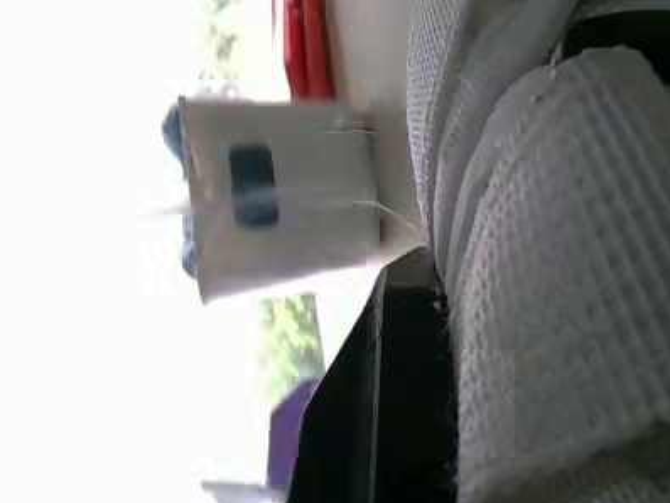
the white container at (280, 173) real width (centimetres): 9
